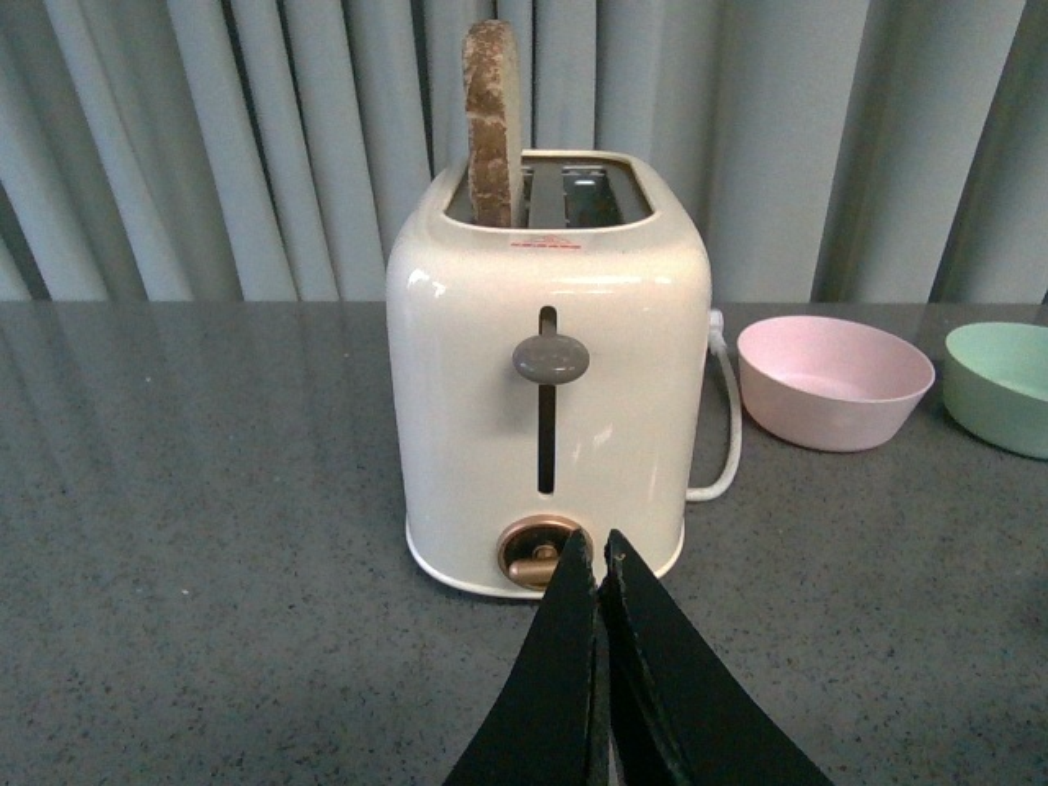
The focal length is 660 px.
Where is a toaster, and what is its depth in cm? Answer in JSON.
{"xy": [547, 339], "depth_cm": 20.5}
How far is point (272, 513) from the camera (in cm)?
35.3
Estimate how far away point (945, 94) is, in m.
0.496
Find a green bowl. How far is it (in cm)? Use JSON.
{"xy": [991, 393], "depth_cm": 38.9}
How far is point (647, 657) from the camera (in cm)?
7.1
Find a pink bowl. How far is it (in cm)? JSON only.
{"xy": [821, 408], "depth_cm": 37.6}
